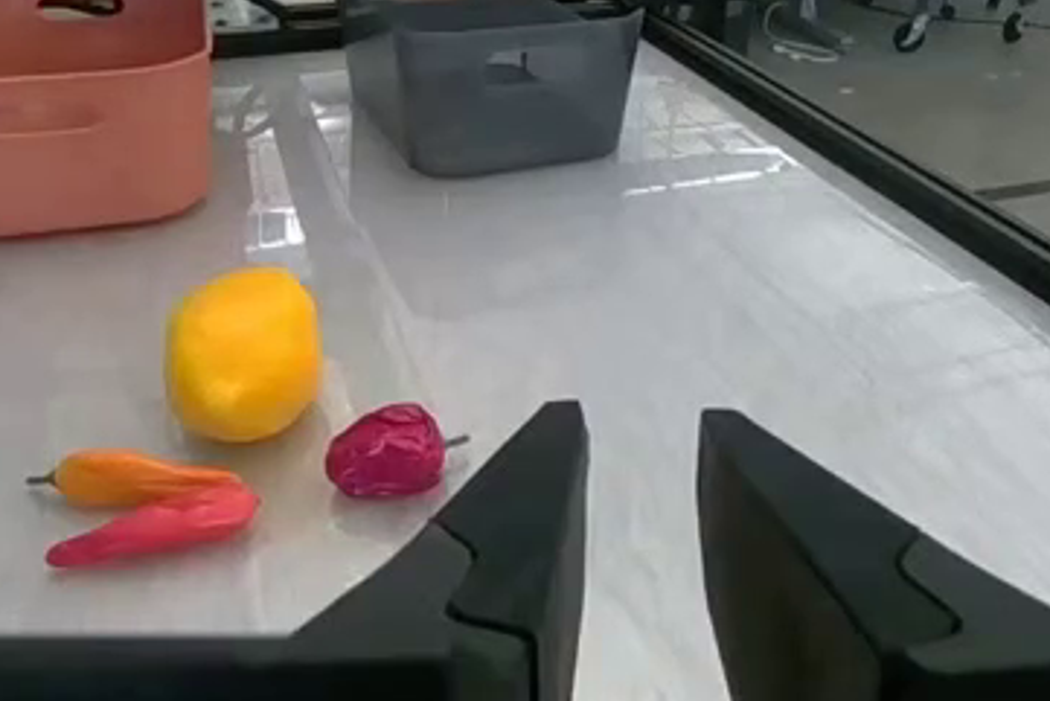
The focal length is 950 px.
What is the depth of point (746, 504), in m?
0.085
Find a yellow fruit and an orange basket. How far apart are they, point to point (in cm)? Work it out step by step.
Yellow fruit: at (242, 327), depth ~ 29.7 cm
Orange basket: at (47, 123), depth ~ 40.1 cm
Offset across the image ~ 14.4 cm
Depth offset = 40.1 - 29.7 = 10.4 cm
Distance = sqrt(offset across the image**2 + depth offset**2) = sqrt(14.4**2 + 10.4**2) = 17.8 cm
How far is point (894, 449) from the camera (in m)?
0.325
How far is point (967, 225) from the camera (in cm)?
46.1
